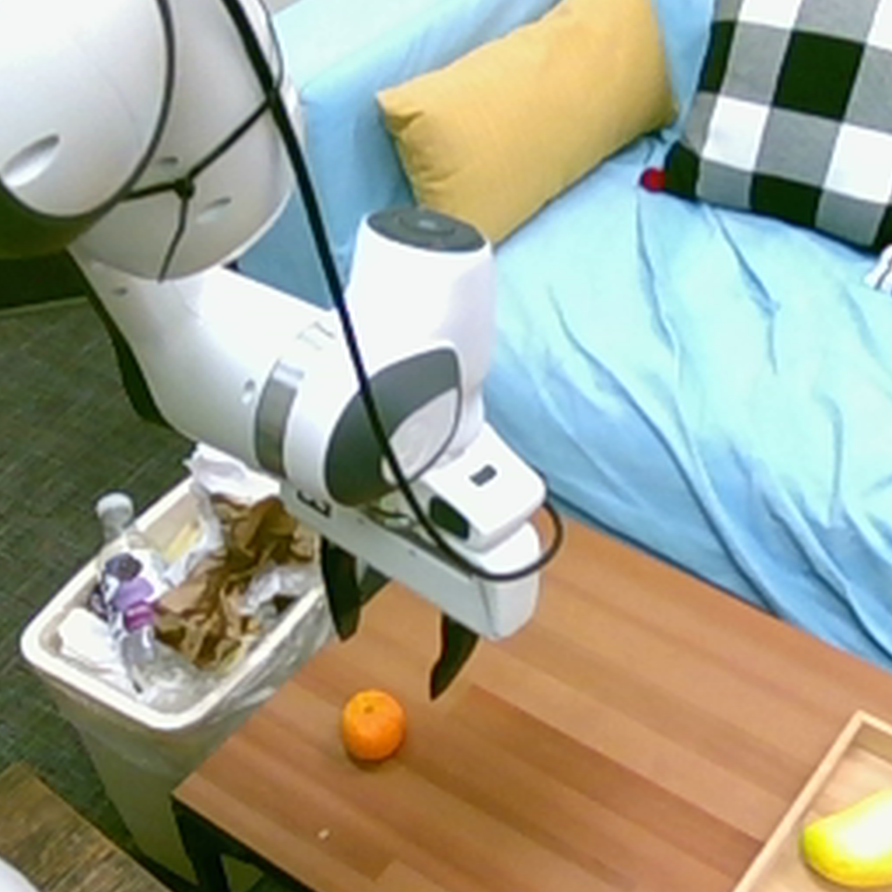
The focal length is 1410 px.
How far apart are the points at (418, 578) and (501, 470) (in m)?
0.10
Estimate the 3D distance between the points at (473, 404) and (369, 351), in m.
0.12
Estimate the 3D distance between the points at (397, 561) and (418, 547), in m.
0.03
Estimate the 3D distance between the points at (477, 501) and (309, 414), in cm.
15.2
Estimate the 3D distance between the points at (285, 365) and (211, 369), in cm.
4.3
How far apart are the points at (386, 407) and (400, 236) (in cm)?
10.6
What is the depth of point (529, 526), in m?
0.89
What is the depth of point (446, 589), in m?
0.92
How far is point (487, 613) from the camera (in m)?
0.91
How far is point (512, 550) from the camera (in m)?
0.88
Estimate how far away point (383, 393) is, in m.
0.74
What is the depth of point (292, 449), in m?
0.75
